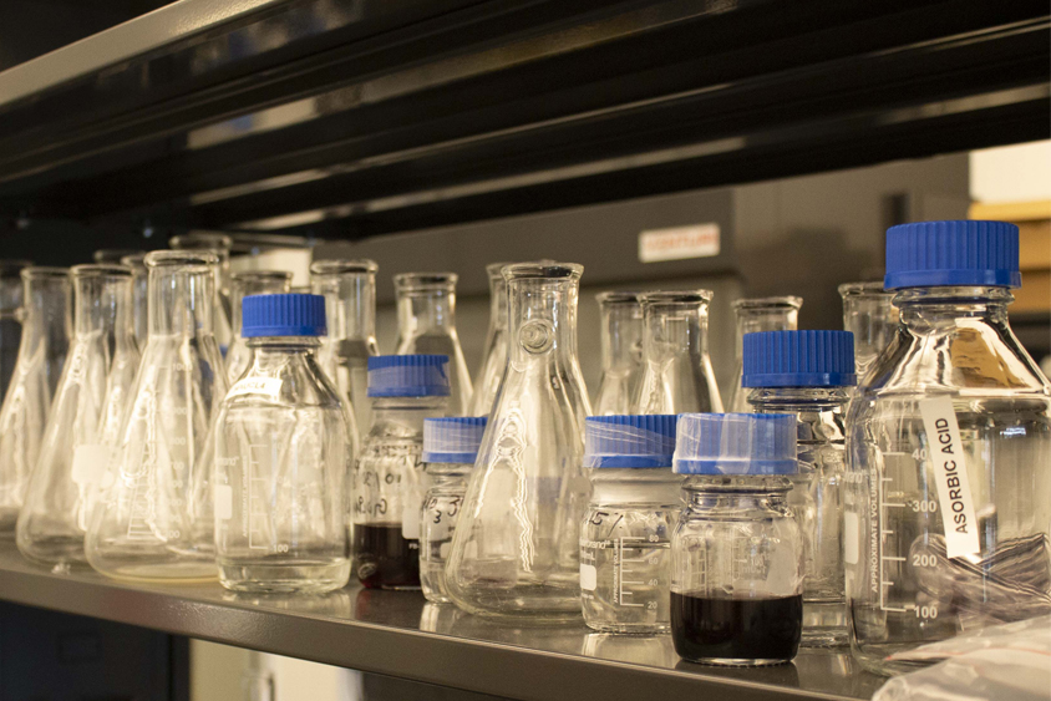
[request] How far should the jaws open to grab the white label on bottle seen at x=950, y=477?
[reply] ~1.4 cm
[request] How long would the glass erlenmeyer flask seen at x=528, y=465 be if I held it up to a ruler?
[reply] ~17.9 cm
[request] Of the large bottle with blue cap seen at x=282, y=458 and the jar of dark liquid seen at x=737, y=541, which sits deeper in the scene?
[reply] the large bottle with blue cap
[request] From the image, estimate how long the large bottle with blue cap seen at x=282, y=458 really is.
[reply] ~16.6 cm
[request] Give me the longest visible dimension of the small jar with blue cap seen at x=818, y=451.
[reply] ~14.7 cm
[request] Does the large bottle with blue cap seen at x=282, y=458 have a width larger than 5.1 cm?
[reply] yes
